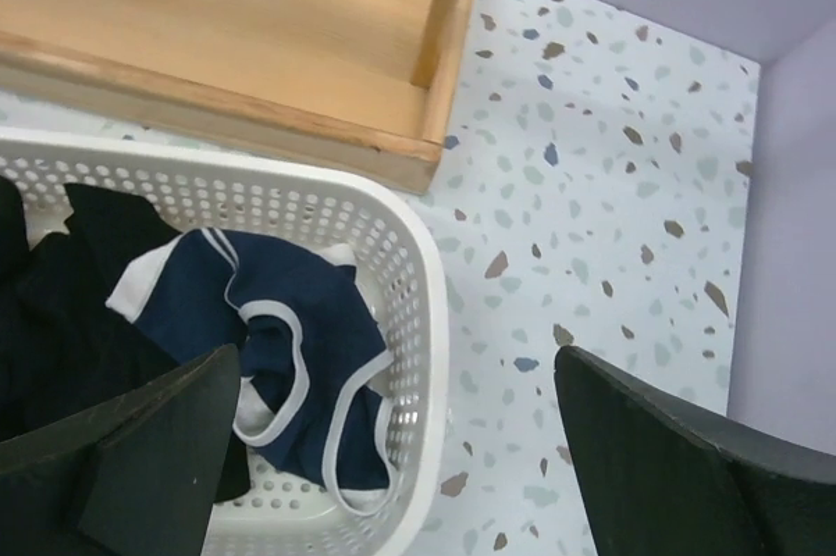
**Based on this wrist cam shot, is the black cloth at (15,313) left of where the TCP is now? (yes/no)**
Yes.

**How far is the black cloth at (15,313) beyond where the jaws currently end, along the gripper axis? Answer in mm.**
I'd say 85mm.

